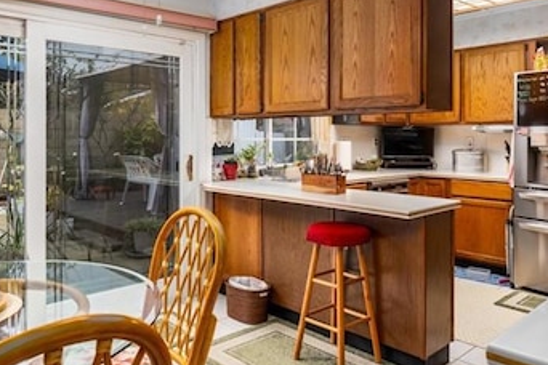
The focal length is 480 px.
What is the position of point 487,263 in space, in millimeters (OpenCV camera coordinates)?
(1959, 727, 4581)

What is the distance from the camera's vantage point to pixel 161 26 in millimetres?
3455

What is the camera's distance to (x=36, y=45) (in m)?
2.87

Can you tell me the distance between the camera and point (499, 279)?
4.37m

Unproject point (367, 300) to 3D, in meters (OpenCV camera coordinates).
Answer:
(0.51, 0.64, 2.72)

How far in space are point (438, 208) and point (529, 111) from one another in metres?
1.85

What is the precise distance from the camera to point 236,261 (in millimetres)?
3662

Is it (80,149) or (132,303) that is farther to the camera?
(80,149)

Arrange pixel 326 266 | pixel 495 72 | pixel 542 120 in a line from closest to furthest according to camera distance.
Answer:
pixel 326 266 → pixel 542 120 → pixel 495 72

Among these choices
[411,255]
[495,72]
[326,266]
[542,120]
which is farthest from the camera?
[495,72]

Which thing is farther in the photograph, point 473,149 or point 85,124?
point 473,149

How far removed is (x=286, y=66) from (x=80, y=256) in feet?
6.35

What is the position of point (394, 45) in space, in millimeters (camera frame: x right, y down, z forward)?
(684, -785, 2700)

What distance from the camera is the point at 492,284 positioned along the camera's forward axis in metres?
4.24

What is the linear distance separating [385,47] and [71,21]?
201 centimetres

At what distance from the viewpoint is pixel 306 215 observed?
10.4 feet

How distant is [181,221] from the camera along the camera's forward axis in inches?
84.3

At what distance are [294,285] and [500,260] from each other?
2.23 m

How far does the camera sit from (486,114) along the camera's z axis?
4.67m

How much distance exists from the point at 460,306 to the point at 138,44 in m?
3.06

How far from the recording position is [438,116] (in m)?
4.95

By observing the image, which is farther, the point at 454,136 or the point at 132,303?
the point at 454,136

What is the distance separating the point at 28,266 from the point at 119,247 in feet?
4.14
